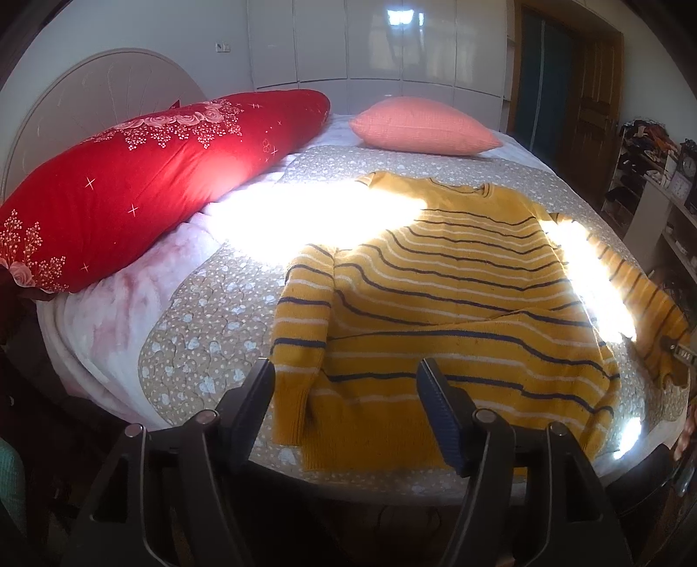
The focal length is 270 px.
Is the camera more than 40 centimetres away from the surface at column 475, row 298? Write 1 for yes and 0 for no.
0
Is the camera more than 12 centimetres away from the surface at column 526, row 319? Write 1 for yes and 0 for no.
1
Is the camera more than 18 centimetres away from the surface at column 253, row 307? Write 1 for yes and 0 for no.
1
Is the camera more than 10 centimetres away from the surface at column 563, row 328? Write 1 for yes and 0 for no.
1
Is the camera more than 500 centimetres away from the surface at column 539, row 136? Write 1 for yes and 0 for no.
0
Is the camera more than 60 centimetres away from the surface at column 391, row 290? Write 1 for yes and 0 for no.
0
